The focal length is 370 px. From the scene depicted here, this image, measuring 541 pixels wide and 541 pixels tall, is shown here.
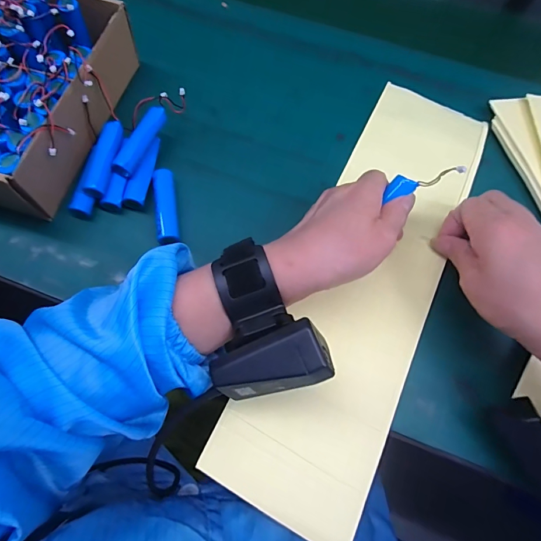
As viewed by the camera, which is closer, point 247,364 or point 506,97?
point 247,364

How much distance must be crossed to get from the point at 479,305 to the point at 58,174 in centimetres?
33.5

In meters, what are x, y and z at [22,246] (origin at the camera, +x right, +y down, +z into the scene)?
(-0.210, -0.021, 0.290)

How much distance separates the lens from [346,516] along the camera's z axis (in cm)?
26.7

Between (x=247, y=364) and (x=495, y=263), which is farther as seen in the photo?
(x=495, y=263)

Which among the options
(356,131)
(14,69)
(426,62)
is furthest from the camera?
(426,62)

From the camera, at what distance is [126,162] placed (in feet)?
0.95

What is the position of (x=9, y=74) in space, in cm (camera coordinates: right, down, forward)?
(-20.8, -15.5, 25.6)

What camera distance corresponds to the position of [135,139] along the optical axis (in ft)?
0.97

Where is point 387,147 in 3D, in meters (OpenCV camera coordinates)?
(0.113, -0.123, 0.360)

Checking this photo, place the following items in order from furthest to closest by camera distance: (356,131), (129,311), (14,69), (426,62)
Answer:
(426,62) > (356,131) > (14,69) > (129,311)

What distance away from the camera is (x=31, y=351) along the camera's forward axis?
0.21 meters

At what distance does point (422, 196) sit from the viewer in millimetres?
344

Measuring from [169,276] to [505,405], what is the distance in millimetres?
255

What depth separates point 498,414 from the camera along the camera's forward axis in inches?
11.53

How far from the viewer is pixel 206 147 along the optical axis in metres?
0.34

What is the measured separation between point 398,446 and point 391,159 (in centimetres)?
101.0

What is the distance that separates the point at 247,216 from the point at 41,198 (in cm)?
17.3

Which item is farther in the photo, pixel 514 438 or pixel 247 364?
pixel 514 438

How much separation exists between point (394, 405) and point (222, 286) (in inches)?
6.31

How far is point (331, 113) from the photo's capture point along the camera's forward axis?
37.1cm

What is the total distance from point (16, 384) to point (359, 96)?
0.39 meters

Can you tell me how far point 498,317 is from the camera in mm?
259
